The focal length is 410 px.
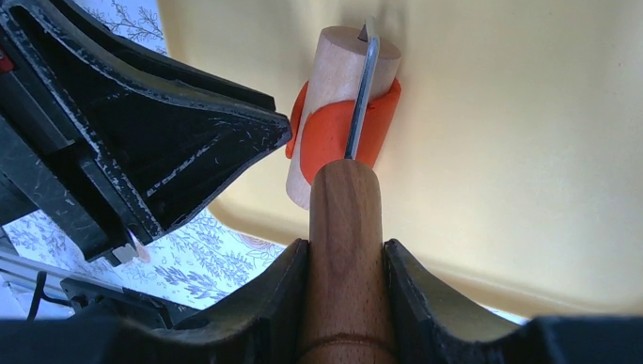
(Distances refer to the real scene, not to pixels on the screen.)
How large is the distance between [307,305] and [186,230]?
0.289m

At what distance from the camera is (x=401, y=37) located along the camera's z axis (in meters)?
0.207

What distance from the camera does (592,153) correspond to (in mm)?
185

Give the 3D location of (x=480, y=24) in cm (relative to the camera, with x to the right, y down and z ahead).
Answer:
(7.4, -7.3, 18.6)

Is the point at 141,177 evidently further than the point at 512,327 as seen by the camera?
Yes

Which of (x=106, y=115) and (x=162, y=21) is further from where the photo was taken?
(x=162, y=21)

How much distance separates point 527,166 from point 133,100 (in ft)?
0.596

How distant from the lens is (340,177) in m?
0.156

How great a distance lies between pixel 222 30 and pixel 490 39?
161 millimetres

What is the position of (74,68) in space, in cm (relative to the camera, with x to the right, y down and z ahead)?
(-7.6, -3.5, 13.2)

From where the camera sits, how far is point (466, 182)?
0.222 m

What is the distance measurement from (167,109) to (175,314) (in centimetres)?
36.4

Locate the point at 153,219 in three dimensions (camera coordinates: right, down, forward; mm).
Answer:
(-67, 15, 167)

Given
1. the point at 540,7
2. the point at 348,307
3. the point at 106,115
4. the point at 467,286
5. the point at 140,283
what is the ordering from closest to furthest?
the point at 348,307
the point at 106,115
the point at 540,7
the point at 467,286
the point at 140,283

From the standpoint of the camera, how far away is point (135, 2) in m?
0.289

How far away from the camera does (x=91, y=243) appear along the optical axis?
154 mm

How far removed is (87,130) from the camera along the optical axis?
137 millimetres

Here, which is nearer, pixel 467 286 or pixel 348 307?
pixel 348 307

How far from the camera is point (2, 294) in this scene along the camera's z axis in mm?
695

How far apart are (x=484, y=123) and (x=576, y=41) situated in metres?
0.053

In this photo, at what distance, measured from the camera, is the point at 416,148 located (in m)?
0.229

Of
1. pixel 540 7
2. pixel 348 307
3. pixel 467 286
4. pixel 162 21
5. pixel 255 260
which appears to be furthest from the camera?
pixel 255 260

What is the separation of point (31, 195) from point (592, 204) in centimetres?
23.6
